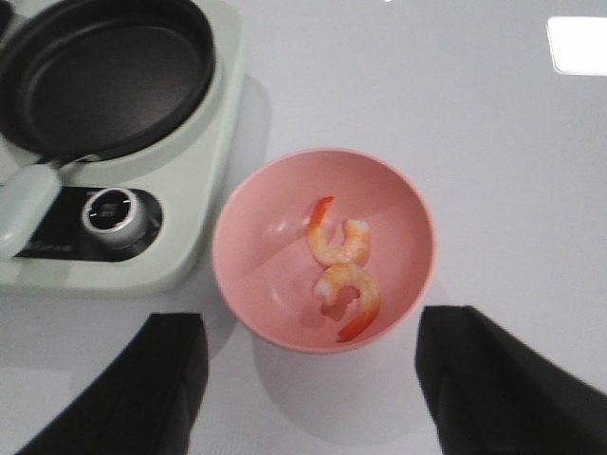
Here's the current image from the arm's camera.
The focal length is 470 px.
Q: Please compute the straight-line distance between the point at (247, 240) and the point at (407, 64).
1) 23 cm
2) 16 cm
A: 1
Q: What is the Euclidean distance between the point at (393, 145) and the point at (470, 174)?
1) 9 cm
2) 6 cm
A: 2
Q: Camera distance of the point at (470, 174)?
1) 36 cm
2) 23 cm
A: 1
